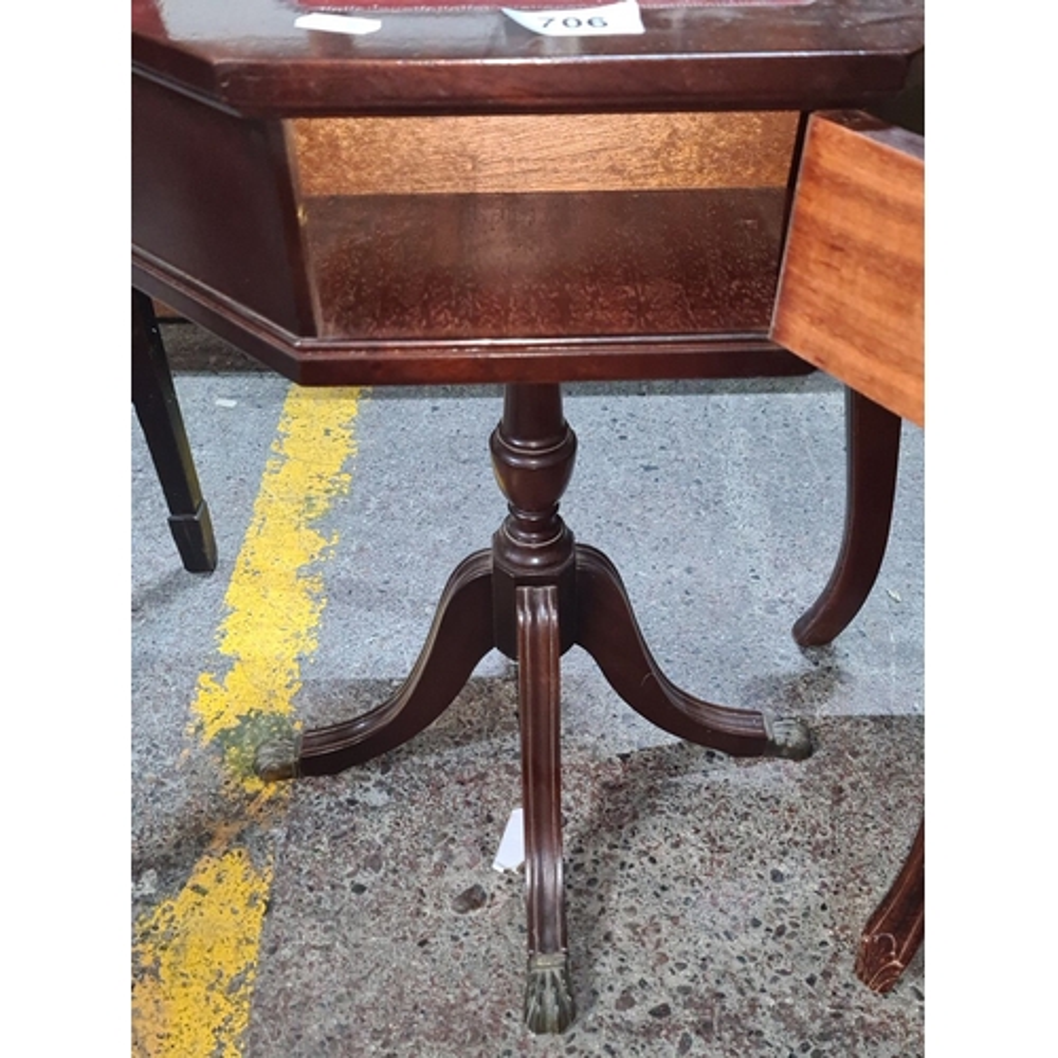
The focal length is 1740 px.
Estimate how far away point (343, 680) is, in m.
1.48
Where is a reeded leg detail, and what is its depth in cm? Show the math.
Position in the image: (542, 811)
Edges: (534, 587), (551, 1031)
Apparent span = √((551 − 534)² + (1031 − 587)²) = 444 px
Actual span ≈ 31.2 cm
Distance from the camera = focal length × actual span / apparent span = 1740 × 31.2 / 444 = 122.3 cm
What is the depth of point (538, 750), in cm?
123.1
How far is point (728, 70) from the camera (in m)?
0.84
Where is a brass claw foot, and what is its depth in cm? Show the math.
Position in the image: (549, 993)
Edges: (549, 1031), (551, 953)
Apparent span = √((551 − 549)² + (1031 − 953)²) = 78 px
Actual span ≈ 5.3 cm
Distance from the camera = focal length × actual span / apparent span = 1740 × 5.3 / 78 = 118.2 cm
